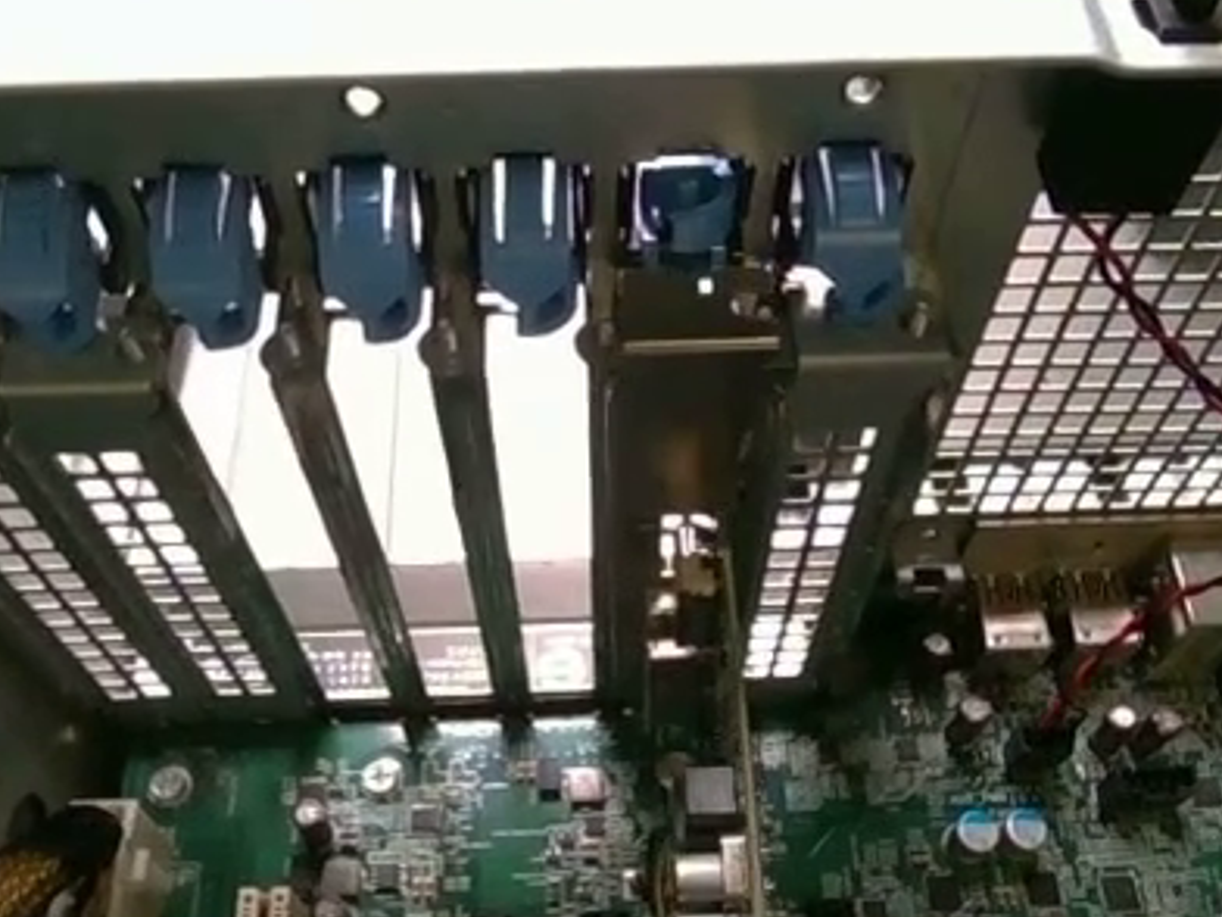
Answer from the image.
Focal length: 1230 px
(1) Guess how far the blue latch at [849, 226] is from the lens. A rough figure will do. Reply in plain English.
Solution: Approximately 0.15 m.
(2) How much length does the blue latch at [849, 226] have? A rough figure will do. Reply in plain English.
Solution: 0.02 m, roughly.
